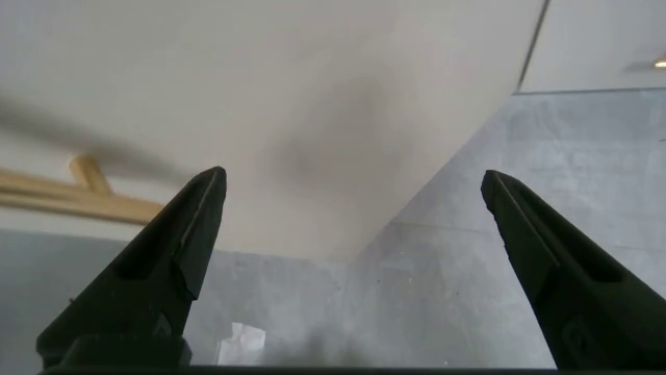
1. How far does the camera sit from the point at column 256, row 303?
approx. 770 millimeters
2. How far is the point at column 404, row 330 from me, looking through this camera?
approx. 632 millimeters
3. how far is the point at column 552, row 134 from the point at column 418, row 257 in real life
approx. 337 millimeters
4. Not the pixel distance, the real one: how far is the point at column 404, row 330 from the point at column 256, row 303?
approx. 335 millimeters
